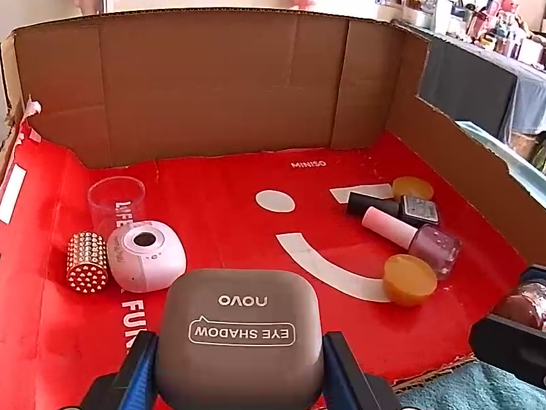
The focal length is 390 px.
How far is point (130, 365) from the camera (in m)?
0.099
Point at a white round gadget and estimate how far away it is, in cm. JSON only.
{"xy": [146, 257], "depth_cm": 22.1}
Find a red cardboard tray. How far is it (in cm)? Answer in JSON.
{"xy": [37, 344], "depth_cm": 17.8}
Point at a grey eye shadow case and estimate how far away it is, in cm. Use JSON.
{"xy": [241, 344], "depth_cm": 10.5}
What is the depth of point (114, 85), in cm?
29.2
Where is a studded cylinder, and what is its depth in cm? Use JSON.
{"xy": [86, 263], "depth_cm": 21.4}
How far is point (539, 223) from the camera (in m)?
0.220
